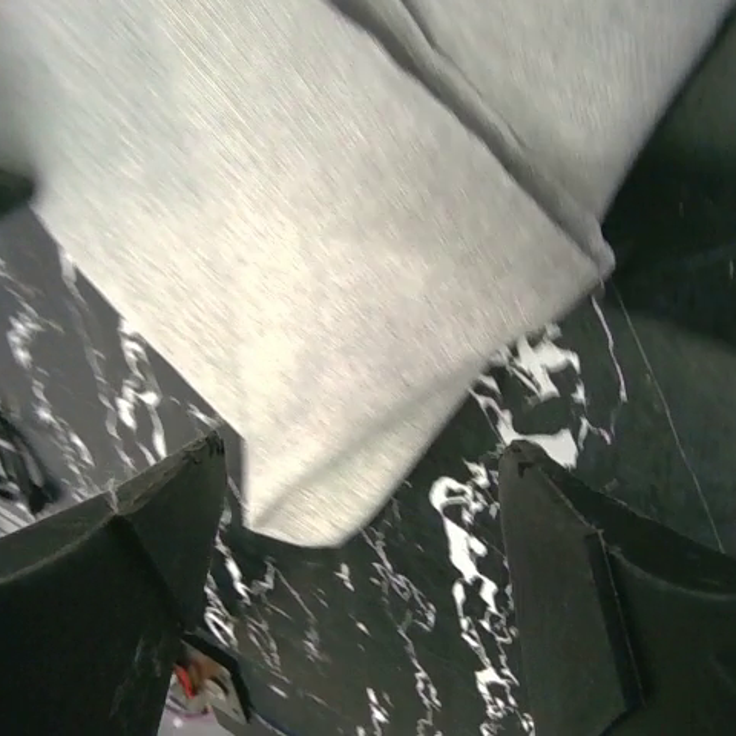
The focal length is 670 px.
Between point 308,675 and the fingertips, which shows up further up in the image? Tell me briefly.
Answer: In the image, the fingertips appear further up.
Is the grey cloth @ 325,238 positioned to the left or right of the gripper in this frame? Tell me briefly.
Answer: Left!
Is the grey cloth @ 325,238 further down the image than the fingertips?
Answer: No.
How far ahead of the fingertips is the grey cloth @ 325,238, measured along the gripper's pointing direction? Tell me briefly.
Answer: Estimated 9.9 centimetres.
